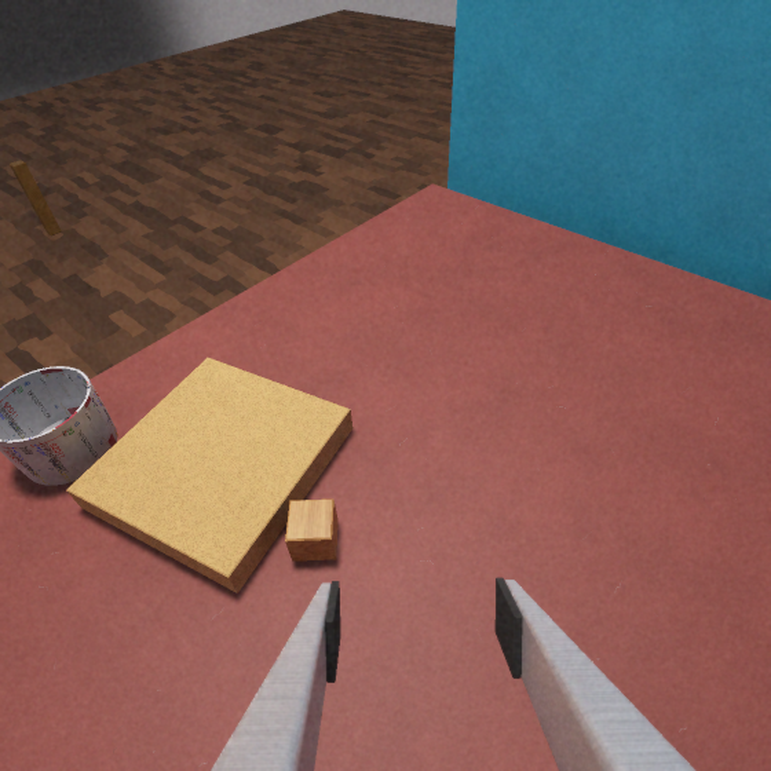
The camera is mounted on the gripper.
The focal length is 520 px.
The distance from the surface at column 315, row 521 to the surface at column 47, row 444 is 19.1 centimeters.
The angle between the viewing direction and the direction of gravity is 44 deg.
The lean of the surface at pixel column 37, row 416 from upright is 3 deg.
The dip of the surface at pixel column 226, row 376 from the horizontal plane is 0 deg.
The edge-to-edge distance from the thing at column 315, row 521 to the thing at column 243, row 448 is 0.5 centimeters.
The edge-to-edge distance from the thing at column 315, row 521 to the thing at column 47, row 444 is 15.9 centimeters.
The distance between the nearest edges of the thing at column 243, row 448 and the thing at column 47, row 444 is 1.5 centimeters.
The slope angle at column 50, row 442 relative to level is 90 deg.
